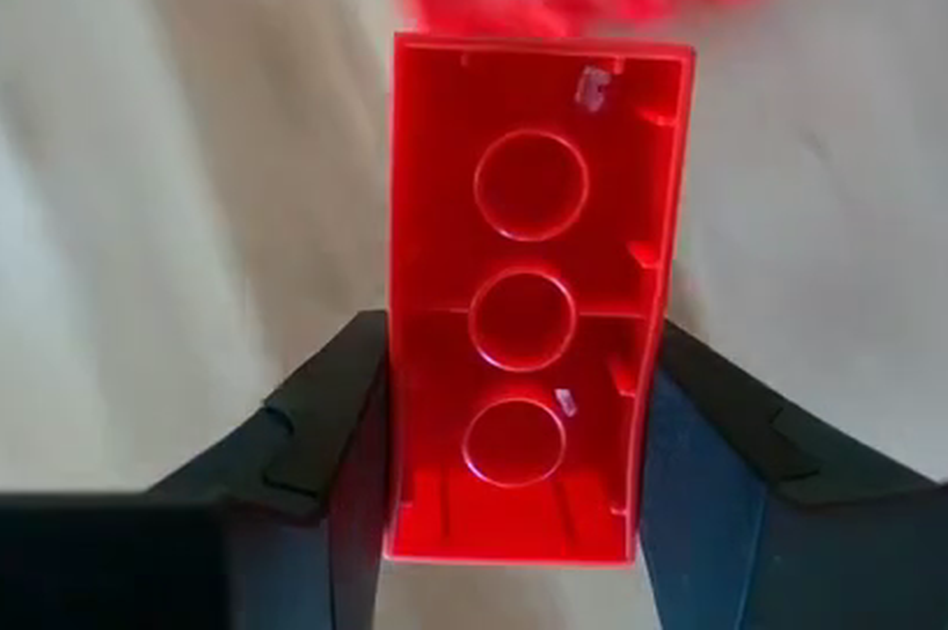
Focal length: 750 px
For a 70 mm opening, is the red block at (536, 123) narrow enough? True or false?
true

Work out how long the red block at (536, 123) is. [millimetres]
61 mm

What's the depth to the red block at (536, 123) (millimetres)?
82 mm

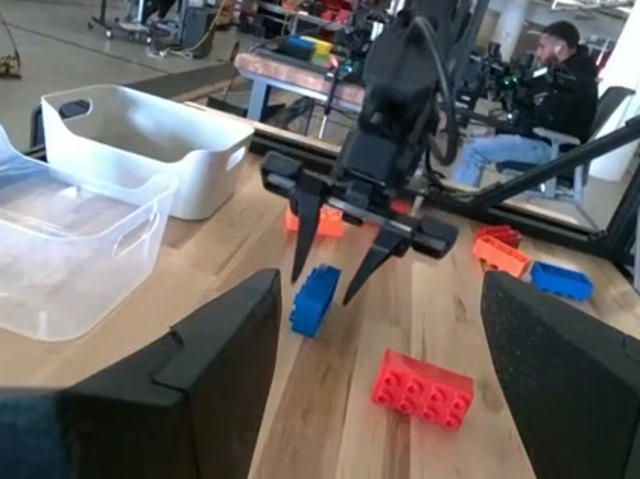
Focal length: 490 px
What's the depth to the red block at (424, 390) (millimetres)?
324 mm

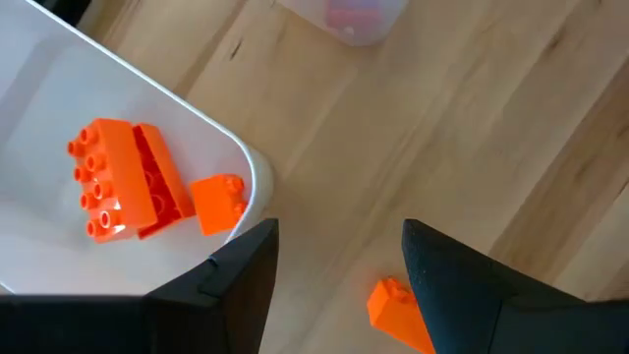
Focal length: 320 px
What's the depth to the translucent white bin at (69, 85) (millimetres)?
216 mm

